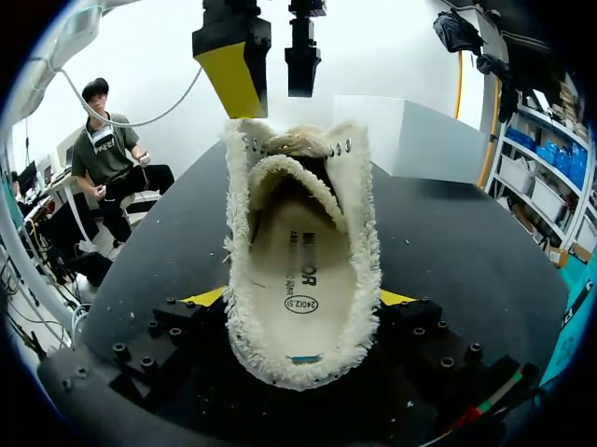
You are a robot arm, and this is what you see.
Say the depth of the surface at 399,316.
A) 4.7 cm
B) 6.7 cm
B)
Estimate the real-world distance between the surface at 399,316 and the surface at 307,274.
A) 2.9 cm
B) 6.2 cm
B)
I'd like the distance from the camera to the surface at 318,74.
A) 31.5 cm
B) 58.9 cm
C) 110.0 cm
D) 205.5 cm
C)
